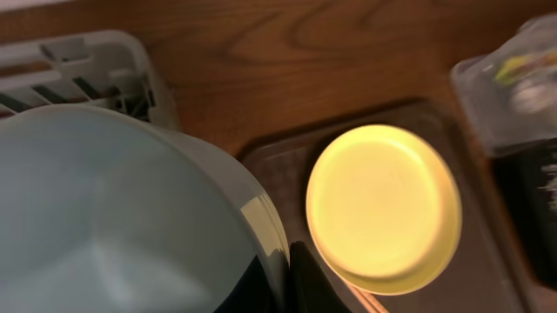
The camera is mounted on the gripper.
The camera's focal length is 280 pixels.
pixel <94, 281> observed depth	136 millimetres
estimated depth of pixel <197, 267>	133 millimetres
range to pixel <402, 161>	347 millimetres
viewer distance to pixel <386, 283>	310 millimetres
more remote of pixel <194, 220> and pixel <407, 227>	pixel <407, 227>
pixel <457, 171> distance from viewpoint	363 millimetres
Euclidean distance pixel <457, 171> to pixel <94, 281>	394 millimetres
